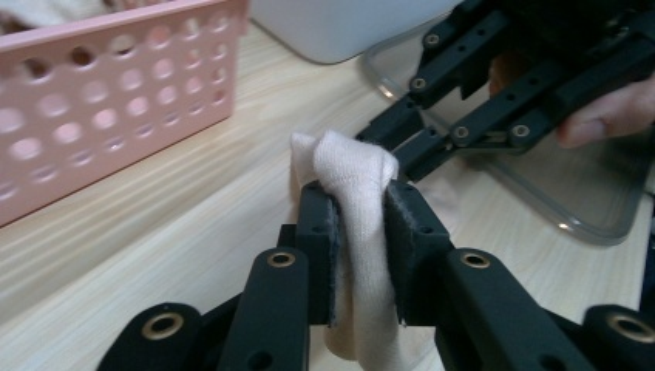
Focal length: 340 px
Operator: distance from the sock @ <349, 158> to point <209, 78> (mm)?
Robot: Just about 120 millimeters.
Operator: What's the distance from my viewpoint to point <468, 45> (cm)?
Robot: It's 15.3 centimeters away.
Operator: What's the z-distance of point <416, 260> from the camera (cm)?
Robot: About 7.3 centimeters.
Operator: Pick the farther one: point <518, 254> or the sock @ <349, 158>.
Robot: Point <518, 254> is the farther one.
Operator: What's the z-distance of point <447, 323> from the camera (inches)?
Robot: That's 2.8 inches.
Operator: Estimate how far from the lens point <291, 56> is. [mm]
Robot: It's roughly 270 millimeters from the lens.
